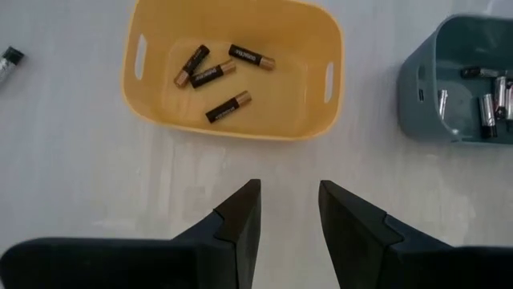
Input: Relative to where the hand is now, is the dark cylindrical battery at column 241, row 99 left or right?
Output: Pretty sure it's left.
